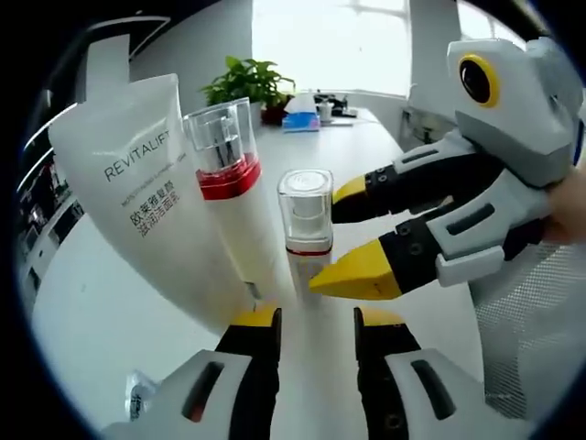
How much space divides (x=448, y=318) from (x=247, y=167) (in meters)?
0.215

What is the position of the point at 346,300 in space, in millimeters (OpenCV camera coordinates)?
(32, 70, 173)

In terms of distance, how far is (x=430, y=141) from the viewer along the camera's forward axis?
1.548 metres

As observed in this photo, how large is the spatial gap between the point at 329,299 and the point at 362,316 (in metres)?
0.085

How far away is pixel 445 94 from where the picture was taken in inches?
54.09

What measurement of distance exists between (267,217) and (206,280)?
6.0 cm

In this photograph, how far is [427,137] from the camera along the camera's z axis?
5.056ft

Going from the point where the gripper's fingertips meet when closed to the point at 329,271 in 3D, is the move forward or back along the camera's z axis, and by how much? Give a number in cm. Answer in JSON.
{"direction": "back", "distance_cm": 2.8}

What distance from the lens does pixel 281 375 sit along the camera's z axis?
0.119m

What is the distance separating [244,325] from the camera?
84mm

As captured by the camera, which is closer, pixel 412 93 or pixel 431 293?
pixel 431 293

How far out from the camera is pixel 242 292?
11.6 centimetres

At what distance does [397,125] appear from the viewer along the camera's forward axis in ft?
5.845

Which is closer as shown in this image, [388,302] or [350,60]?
[388,302]

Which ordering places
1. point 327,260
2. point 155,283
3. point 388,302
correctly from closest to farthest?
1. point 155,283
2. point 327,260
3. point 388,302

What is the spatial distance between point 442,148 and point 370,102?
2.080 meters

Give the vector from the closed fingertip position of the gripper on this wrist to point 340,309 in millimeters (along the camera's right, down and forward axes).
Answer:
(28, 26, 41)

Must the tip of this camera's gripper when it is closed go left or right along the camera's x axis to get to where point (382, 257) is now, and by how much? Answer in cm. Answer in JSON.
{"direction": "right", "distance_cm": 3.3}

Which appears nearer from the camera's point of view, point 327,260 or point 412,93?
point 327,260

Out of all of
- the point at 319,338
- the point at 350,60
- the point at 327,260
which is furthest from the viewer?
the point at 350,60

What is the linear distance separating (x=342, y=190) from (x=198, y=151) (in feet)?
0.312

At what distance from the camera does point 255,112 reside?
70.3 cm

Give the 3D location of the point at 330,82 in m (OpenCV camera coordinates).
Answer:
(0.195, -1.511, 1.624)

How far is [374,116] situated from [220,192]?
1.183m

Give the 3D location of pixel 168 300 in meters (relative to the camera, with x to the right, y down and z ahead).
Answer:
(-0.064, 0.033, 0.064)

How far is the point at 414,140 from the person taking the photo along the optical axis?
164.3cm

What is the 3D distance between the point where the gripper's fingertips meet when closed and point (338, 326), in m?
0.054
